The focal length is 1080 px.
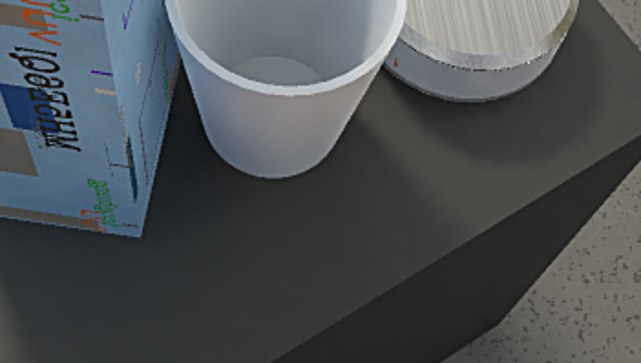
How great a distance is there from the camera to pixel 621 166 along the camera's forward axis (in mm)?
468

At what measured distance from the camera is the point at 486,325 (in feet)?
2.280

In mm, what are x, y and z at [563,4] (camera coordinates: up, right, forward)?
(68, 93, 406)

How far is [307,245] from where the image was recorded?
15.60 inches

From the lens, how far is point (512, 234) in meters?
0.448

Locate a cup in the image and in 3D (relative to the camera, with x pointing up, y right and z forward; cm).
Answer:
(282, 24), at (5.9, -1.4, 40.4)

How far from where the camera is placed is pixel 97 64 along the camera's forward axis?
274 millimetres

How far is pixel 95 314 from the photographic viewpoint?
1.246 feet

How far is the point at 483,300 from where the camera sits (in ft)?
1.886

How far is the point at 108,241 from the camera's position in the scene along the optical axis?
39.0cm
